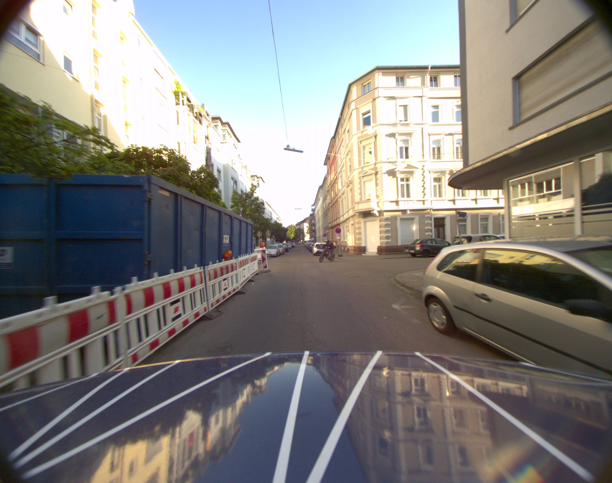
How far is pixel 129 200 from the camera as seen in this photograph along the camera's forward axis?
2972mm

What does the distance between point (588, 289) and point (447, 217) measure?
70.3 ft

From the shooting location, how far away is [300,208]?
3636 cm

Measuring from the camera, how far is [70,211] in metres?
2.93

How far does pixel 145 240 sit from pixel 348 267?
10.6 meters

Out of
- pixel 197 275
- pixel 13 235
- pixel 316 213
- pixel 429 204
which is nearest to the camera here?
pixel 13 235

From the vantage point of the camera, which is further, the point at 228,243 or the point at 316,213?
the point at 316,213

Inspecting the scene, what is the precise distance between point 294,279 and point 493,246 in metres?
9.45

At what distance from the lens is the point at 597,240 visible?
4321 mm

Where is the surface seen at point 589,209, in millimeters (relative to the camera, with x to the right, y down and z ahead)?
(5780, -713, 4404)

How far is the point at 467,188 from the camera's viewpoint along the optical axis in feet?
24.5

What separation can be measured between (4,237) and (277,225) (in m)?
50.5

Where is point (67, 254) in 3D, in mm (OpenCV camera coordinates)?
(-3281, 149, 2938)

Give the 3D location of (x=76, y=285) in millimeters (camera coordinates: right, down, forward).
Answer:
(-3162, 568, 2946)

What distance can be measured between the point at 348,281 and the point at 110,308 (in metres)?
7.23

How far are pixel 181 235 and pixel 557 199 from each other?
26.8 feet

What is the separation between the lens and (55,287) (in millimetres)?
2942

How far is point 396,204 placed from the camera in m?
19.6

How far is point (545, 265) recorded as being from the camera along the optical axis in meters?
2.06

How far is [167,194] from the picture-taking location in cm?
352

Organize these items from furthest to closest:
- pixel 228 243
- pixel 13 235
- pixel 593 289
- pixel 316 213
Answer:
pixel 316 213, pixel 228 243, pixel 13 235, pixel 593 289

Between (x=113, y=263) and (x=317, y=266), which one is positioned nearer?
(x=113, y=263)

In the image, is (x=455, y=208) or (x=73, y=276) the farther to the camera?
(x=455, y=208)
